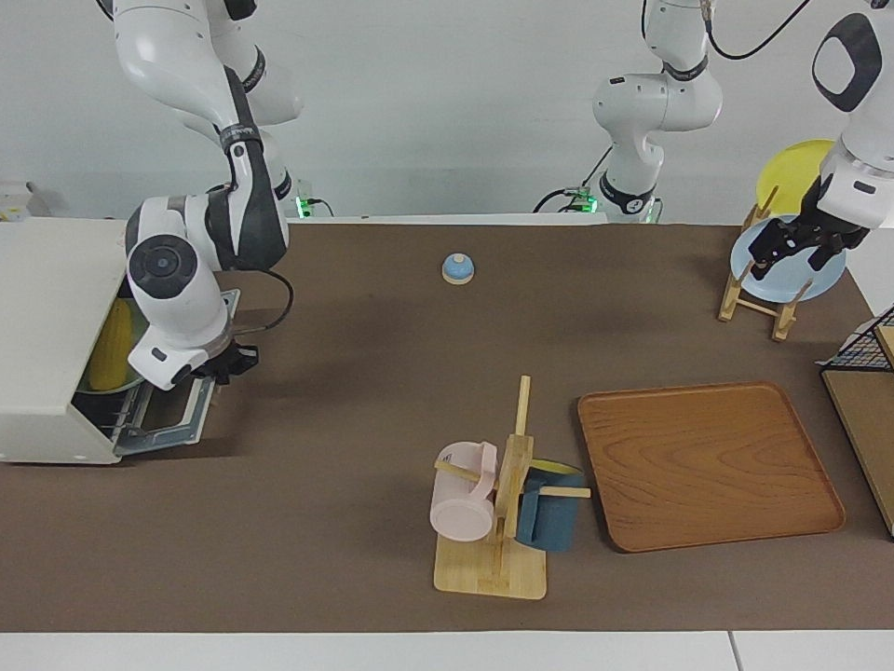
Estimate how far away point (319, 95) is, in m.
1.662
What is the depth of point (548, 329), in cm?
108.7
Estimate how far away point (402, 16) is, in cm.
148.9
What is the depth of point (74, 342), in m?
0.804
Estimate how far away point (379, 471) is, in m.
0.919
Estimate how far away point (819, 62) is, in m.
0.653
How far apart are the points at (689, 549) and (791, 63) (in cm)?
147.8
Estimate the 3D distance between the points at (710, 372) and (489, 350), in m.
0.398
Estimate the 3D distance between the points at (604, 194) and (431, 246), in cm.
44.7
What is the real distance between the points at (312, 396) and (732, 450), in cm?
71.0
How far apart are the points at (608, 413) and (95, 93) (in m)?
1.639
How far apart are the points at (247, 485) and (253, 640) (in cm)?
22.4
